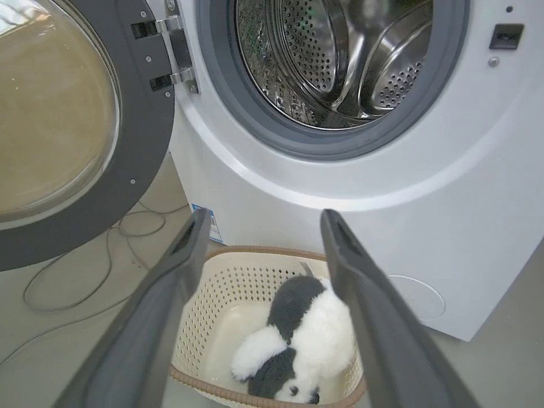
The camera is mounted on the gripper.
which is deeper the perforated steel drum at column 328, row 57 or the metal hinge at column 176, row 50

perforated steel drum

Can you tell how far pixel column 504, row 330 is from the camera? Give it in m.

0.508

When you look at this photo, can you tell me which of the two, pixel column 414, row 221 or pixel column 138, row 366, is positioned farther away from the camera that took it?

pixel column 414, row 221

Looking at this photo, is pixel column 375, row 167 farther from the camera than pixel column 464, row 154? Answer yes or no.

yes

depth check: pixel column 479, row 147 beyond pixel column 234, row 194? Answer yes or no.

no

